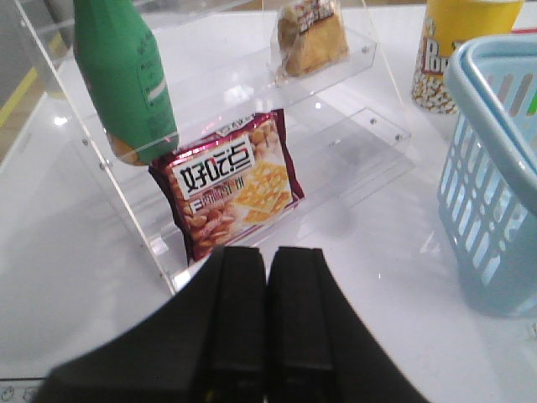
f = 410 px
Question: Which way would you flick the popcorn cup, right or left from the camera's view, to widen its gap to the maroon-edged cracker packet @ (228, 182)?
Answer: Right.

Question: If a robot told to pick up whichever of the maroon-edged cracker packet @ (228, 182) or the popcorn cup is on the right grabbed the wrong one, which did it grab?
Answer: The maroon-edged cracker packet.

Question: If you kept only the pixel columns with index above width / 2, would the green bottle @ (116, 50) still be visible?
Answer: No.

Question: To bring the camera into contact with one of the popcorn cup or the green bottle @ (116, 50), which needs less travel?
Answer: The green bottle.

